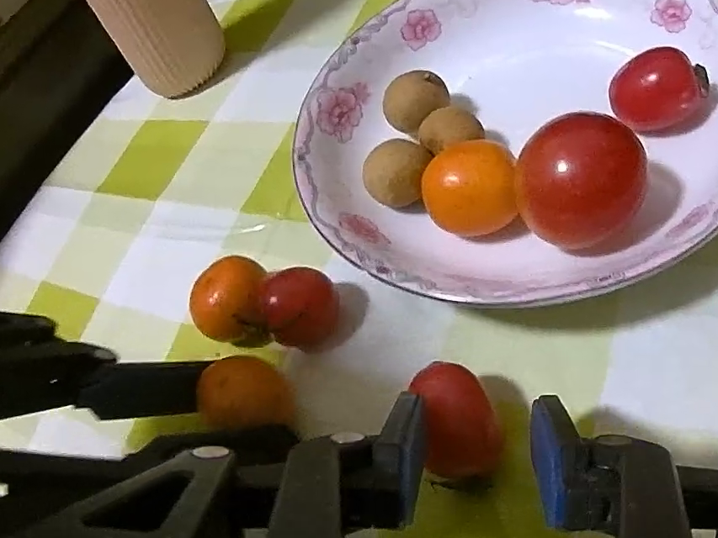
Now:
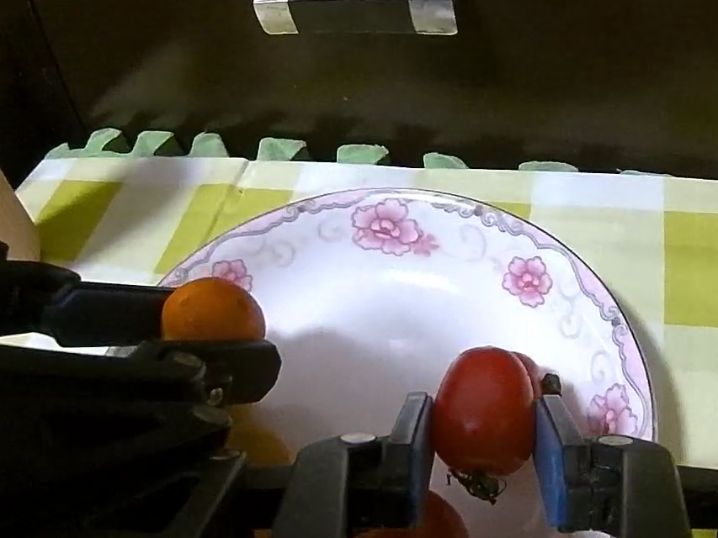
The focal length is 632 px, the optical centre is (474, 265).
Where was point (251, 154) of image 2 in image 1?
out of view
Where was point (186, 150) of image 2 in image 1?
out of view
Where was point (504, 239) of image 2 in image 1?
out of view
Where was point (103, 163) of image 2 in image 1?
out of view
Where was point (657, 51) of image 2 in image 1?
out of view
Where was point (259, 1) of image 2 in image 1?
out of view
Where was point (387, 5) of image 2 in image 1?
out of view
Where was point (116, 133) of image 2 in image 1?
out of view
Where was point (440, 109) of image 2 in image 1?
out of view
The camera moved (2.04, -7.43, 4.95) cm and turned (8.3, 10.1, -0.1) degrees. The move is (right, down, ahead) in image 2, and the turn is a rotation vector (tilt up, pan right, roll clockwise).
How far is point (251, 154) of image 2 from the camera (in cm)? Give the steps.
Match in image 1: out of view, so can't triangulate
Estimated depth ≈ 32.8 cm
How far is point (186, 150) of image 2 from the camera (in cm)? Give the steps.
Match in image 1: out of view, so can't triangulate
Estimated depth ≈ 33.9 cm
